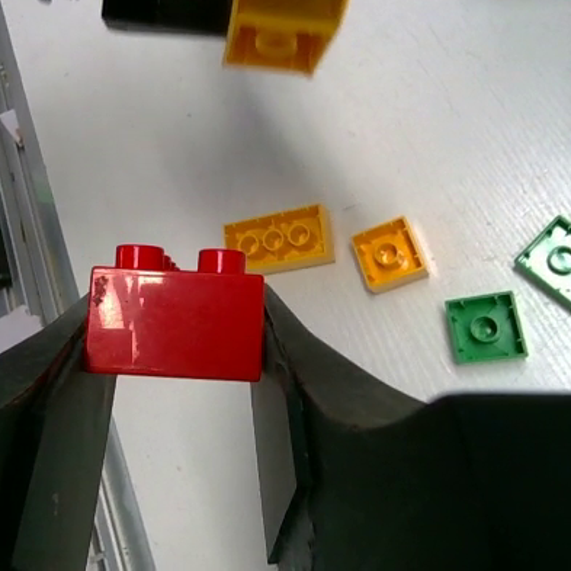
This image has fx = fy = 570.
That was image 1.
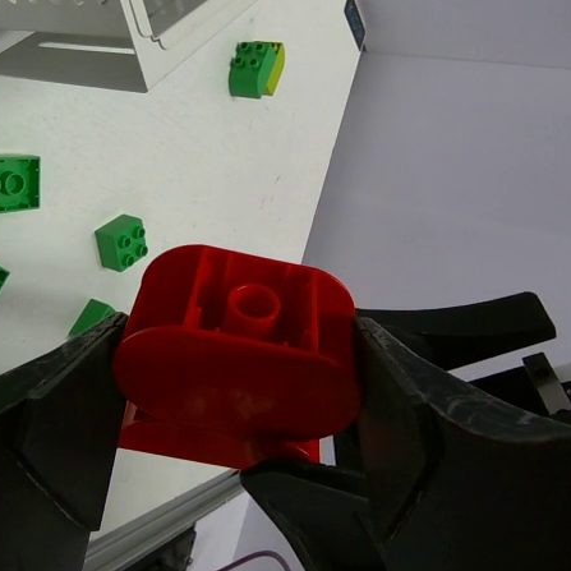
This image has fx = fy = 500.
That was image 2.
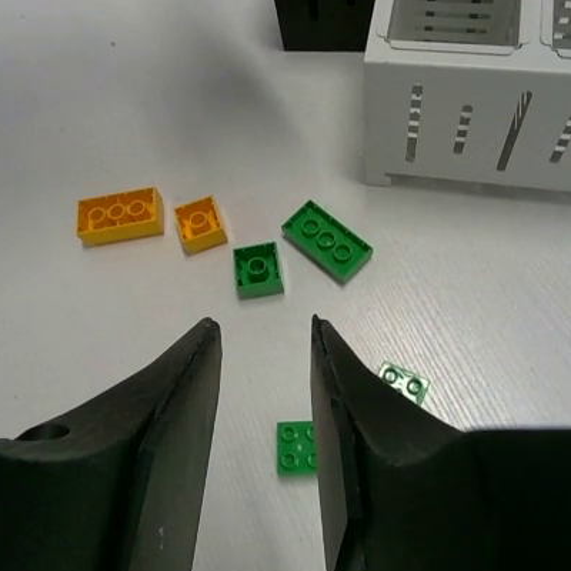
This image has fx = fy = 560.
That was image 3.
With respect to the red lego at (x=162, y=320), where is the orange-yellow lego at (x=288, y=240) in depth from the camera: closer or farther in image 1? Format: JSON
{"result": "farther"}
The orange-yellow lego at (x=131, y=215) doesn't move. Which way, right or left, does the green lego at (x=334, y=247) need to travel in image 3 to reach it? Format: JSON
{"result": "left"}
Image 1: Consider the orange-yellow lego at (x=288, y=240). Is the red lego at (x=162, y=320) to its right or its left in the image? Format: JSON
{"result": "left"}
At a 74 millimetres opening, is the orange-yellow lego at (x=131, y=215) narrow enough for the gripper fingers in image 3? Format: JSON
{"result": true}
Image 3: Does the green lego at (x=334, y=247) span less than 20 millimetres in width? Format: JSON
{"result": false}
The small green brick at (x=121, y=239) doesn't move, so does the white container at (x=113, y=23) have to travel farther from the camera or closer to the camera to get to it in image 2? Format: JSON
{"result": "farther"}
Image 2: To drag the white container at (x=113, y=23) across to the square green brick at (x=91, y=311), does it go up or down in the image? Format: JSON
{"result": "down"}
